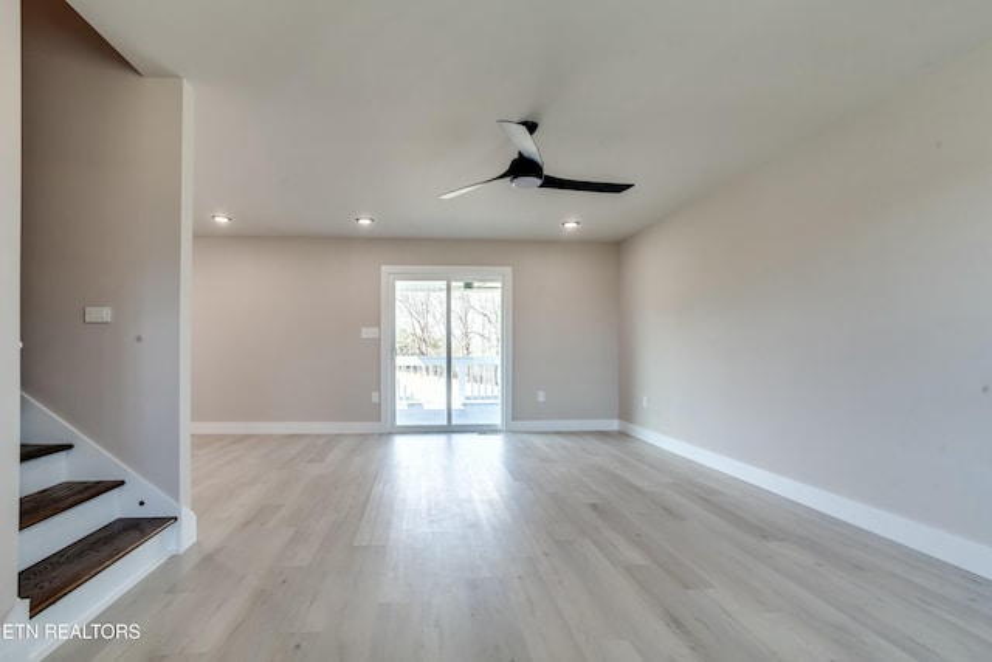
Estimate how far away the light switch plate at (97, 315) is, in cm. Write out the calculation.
Edge pixels: (83, 315), (112, 315)
Physical size: about 13.6 cm
Size in the image = 112 - 83 = 29 px
Focal length: about 460 px
Distance = focal length * physical size / size in the image = 460 * 13.6 / 29 = 215.7 cm
